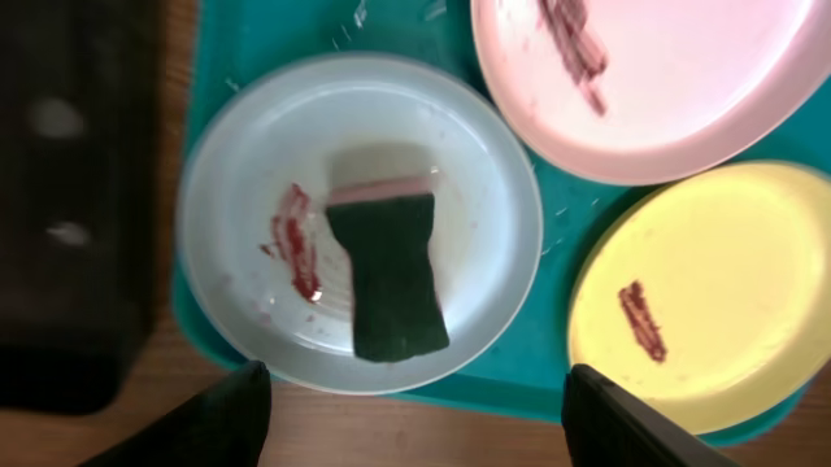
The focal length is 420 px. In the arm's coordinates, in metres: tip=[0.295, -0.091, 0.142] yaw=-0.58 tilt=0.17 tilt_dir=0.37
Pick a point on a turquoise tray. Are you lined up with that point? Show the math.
Turquoise tray: at (257, 33)
Where the gripper would land: (391, 227)
Gap right in the picture ≈ -0.062 m
Gap up in the picture ≈ 0.090 m
Picture right, in the arm's axes = (cos(yaw), sin(yaw)) = (cos(-0.58), sin(-0.58)) = (0.836, -0.548)
Picture up, in the arm's axes = (-sin(yaw), cos(yaw)) = (0.548, 0.836)
Move = gap right × picture right + gap up × picture up = -0.062 × (0.836, -0.548) + 0.090 × (0.548, 0.836) = (-0.003, 0.109) m
New position = tip + move = (0.295, -0.091) + (-0.003, 0.109) = (0.292, 0.018) m
Distance to move = √((-0.003)² + 0.109²) = 0.109 m
Lined up (within 0.02 m)? 0.109 ≥ 0.02, so no
